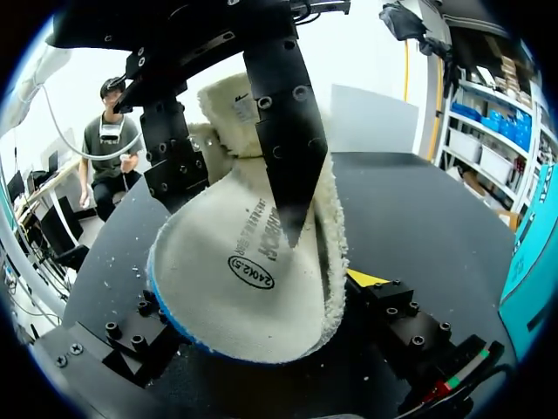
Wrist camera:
The real-world distance between pixel column 136, row 260 and pixel column 392, row 250 is approximately 23 cm.
The camera is separated from pixel column 407, row 211 by 19 cm.
The camera is separated from pixel column 325, row 72 by 128 cm.
